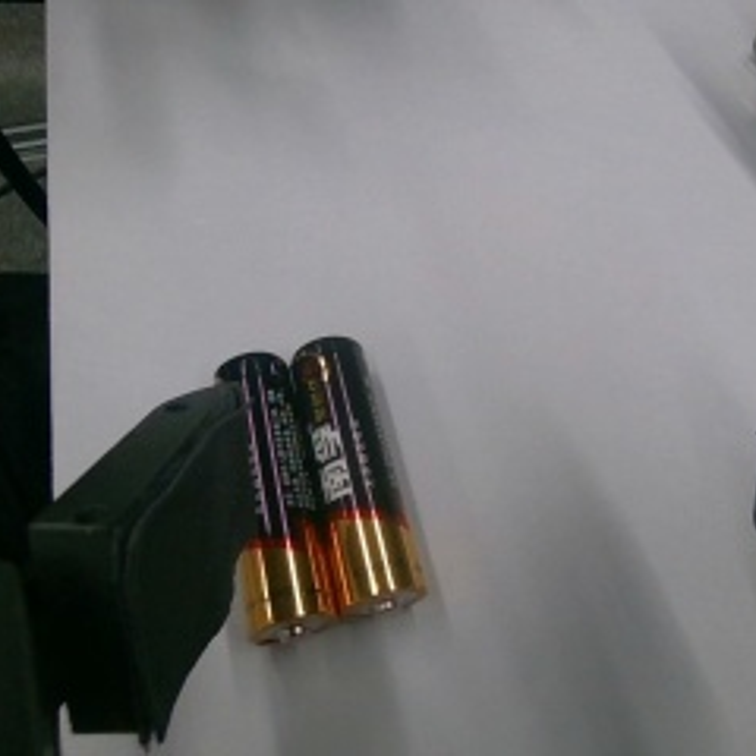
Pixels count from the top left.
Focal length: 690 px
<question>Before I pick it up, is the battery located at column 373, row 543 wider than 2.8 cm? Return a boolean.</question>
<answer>false</answer>
